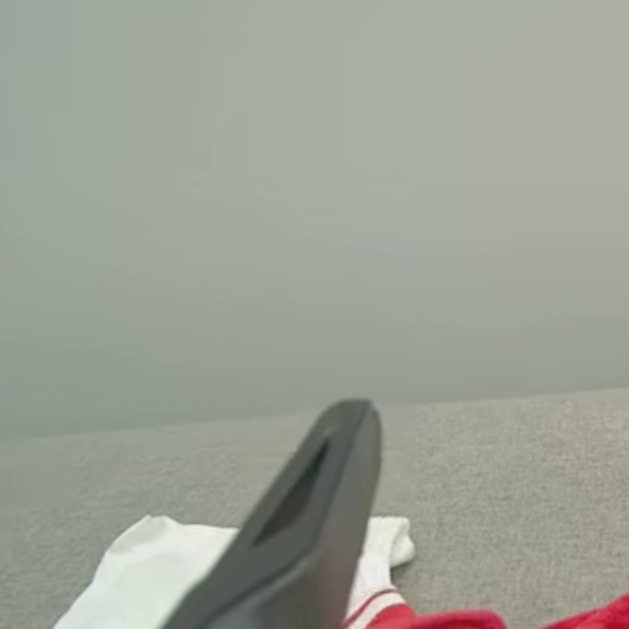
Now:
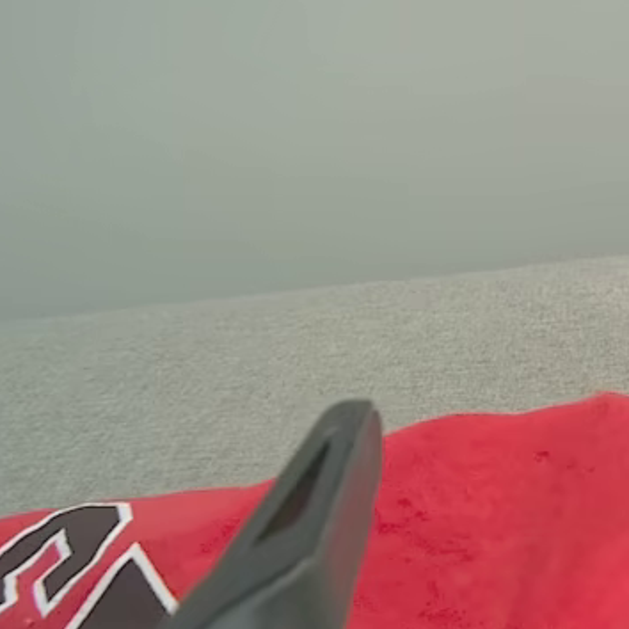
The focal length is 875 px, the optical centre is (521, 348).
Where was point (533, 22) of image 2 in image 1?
[554, 160]
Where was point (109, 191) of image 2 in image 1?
[144, 304]
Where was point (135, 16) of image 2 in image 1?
[181, 146]
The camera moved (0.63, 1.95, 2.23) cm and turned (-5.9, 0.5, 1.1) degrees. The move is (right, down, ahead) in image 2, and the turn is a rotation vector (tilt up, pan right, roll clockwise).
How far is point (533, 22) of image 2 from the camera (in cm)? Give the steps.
Same point in image 1: (554, 160)
Lens distortion: small
With the camera's turn undone = (554, 160) rotated by (5.9, -0.5, -1.1) degrees = (543, 63)
Disparity in y = 63 − 22 = 41 px
Pixels from centre = 63 − 348 = -285 px
Depth = (focal length × move down − pixels from centre × move ahead) ÷ disparity = (875 × 1.95 − (-285) × 2.23) ÷ 41 = (1706.25 − (-635.55)) ÷ 41 = 2341.8 ÷ 41 = 57.1 cm
